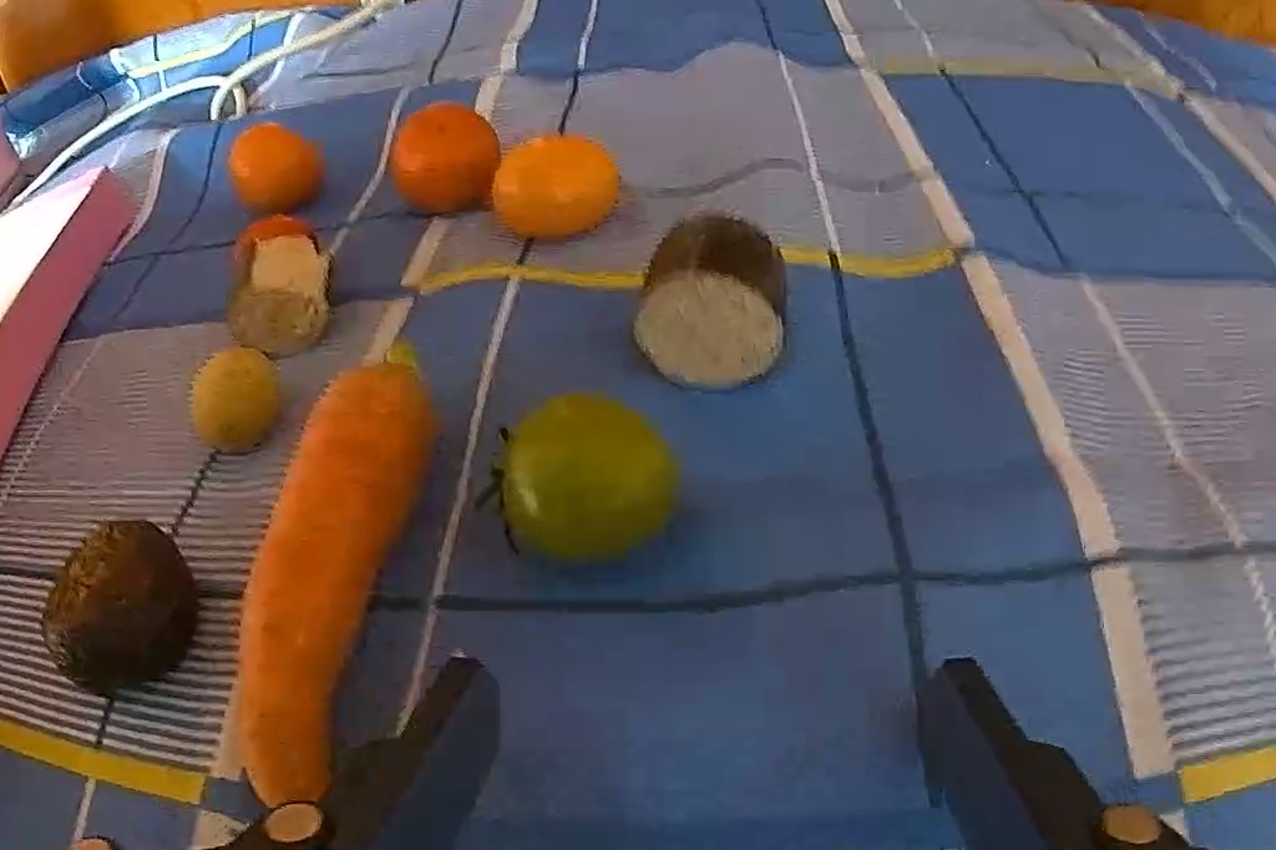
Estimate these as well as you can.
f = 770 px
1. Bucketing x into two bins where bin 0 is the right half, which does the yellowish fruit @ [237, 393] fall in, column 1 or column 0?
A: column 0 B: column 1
B
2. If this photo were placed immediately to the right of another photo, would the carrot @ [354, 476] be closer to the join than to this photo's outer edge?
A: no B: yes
B
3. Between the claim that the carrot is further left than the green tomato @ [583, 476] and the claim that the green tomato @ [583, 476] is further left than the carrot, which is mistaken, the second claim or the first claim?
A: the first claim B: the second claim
B
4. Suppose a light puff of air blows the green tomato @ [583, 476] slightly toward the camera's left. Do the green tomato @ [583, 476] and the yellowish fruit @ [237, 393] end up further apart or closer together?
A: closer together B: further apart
A
